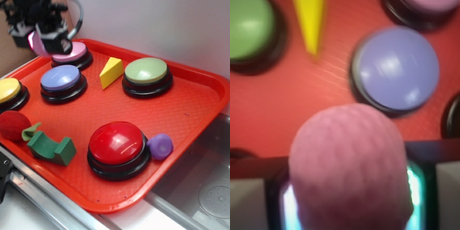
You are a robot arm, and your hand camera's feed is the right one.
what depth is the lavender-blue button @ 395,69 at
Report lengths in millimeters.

It's roughly 145 mm from the lens.

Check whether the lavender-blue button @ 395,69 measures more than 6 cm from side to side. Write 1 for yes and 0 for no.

1

